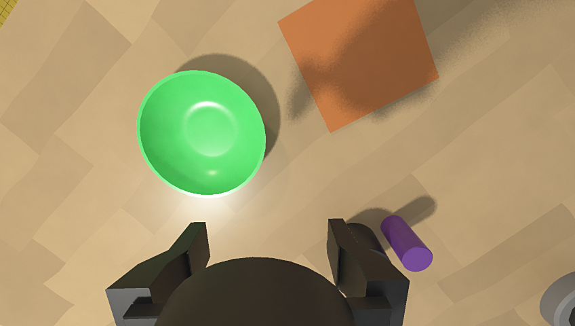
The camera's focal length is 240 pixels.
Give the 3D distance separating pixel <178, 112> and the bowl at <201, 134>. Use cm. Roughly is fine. ~3cm
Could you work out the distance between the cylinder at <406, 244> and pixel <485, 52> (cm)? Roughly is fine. ~19cm
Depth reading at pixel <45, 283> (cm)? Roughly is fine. ~30cm
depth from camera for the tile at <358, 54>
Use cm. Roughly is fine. ~22cm
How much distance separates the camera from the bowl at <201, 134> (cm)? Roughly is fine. ~24cm
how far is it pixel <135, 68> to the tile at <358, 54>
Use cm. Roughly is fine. ~20cm
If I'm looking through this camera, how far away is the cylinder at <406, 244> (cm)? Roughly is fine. ~22cm
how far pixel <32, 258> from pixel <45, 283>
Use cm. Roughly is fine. ~4cm
